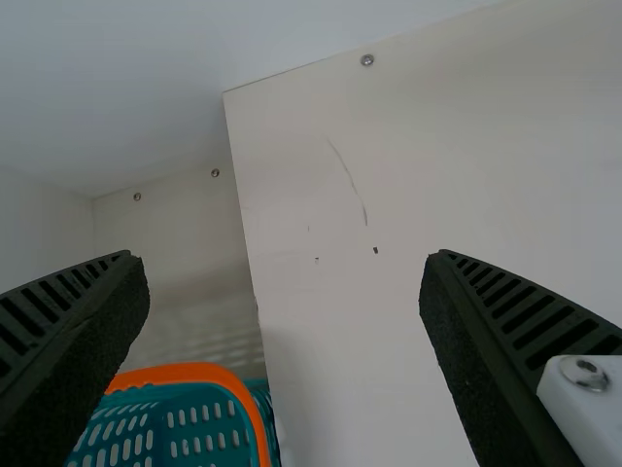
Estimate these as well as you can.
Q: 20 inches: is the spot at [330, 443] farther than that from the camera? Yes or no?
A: no
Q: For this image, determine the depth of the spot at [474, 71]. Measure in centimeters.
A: It's roughly 38.9 centimeters from the lens.
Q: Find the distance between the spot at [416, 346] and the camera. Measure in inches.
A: About 13.3 inches.
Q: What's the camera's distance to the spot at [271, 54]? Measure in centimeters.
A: Around 41.1 centimeters.
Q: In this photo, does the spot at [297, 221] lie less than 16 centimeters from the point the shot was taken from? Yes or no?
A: no
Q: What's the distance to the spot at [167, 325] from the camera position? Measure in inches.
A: About 21.9 inches from the camera.
